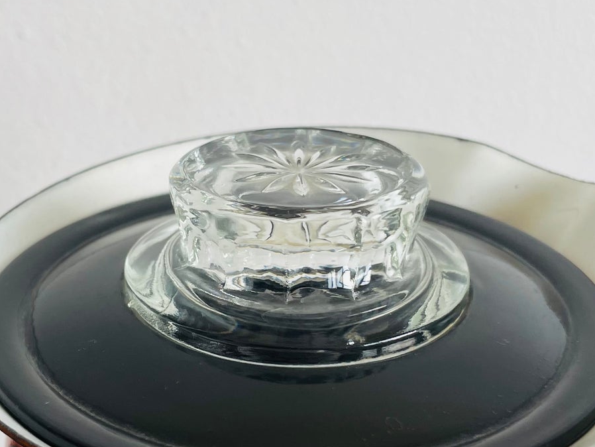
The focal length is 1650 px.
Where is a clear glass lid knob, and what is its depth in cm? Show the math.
Pixel: (297, 251)
Endpoints: (134, 249), (460, 253)
Apparent size = sqrt((460 - 134)^2 + (253 - 249)^2) = 326 px
Physical size ≈ 5.2 cm
Depth = focal length * physical size / apparent size = 1650 * 5.2 / 326 = 26.3 cm
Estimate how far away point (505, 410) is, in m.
0.244
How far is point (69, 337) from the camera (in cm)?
26.3
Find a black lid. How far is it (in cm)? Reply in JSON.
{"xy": [302, 412], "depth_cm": 24.0}
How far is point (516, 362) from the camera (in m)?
0.255
